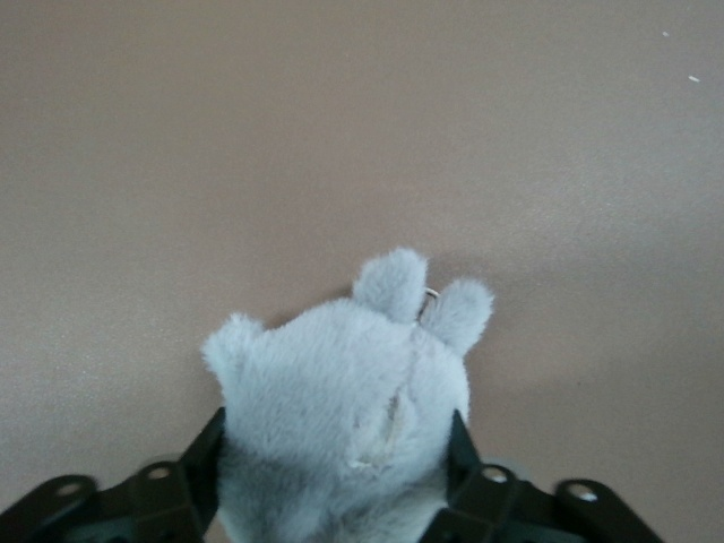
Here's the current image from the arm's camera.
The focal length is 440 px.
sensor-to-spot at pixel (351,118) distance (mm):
191
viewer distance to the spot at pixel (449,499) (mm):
130
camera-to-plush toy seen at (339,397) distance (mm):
132
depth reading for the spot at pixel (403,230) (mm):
187
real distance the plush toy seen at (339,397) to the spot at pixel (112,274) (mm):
116
